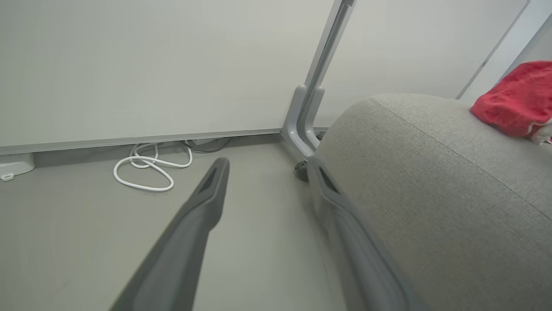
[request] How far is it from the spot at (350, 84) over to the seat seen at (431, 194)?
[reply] 54.4 centimeters
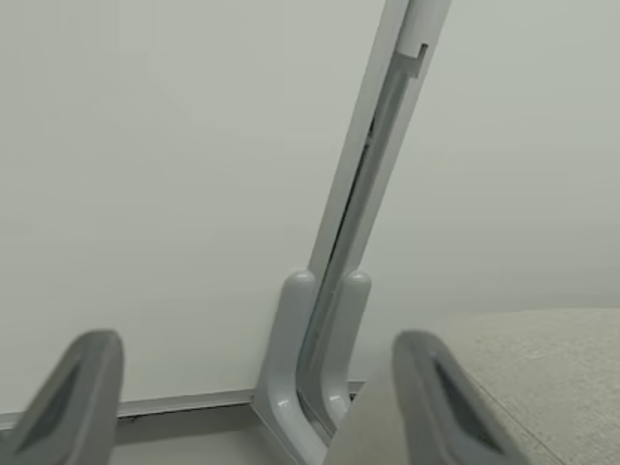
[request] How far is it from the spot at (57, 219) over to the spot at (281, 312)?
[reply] 28.0 centimeters
